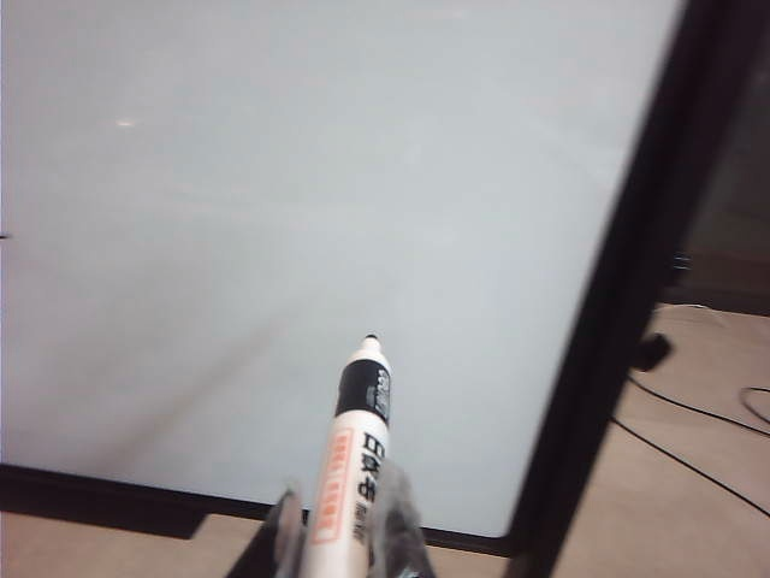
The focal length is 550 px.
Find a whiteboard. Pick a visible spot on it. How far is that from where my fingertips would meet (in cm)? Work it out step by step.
Where the fingertips would meet: at (340, 500), depth ~ 9.6 cm
Whiteboard: at (301, 181), depth ~ 29.5 cm
Ahead = object depth - fingertip depth = 29.5 - 9.6 = 19.9 cm
Right of the fingertips ~ -4.0 cm
Down from the fingertips ~ -9.4 cm
Distance = sqrt(ahead**2 + right**2 + down**2) = sqrt(19.9**2 + (-4.0)**2 + (-9.4)**2) = 22.4 cm
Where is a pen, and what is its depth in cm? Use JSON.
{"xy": [355, 452], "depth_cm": 10.1}
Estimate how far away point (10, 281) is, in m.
0.334
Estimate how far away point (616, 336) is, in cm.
30.1
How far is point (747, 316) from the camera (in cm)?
264.0
